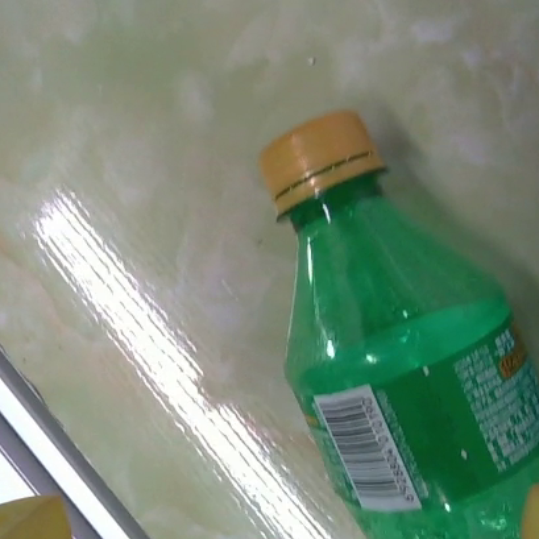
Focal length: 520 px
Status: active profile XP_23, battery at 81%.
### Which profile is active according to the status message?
The active profile is XP_23.

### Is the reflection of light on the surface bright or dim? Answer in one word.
Bright

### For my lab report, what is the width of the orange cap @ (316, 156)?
about 0.017 metres

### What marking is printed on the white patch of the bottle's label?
A barcode with black stripes

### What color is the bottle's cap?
The bottle's cap is orange.

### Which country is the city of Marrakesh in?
Marrakesh is in Morocco.

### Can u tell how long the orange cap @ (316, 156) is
about 0.029 metres

